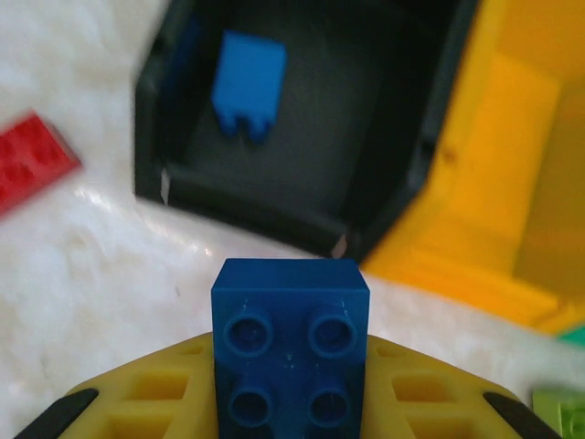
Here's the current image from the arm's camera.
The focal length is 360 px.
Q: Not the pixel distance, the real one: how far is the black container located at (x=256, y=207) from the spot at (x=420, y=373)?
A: 11.5 centimeters
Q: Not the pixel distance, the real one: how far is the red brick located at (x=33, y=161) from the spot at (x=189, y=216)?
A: 8.2 centimeters
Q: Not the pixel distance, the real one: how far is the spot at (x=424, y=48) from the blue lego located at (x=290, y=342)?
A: 16.2 centimeters
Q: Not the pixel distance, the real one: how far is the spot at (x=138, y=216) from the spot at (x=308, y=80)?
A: 12.9 centimeters
